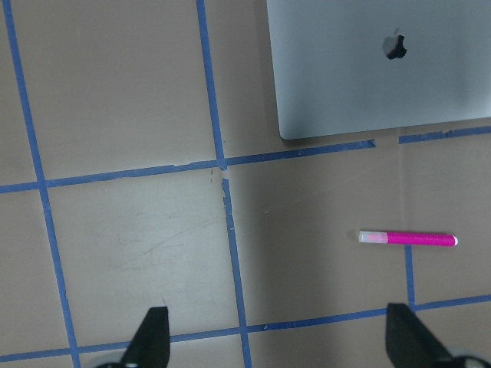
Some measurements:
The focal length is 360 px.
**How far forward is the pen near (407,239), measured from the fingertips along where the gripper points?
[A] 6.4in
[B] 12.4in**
[B]

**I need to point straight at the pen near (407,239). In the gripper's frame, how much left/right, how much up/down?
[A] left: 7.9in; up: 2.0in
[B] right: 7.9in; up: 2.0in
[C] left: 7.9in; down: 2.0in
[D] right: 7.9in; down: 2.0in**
[D]

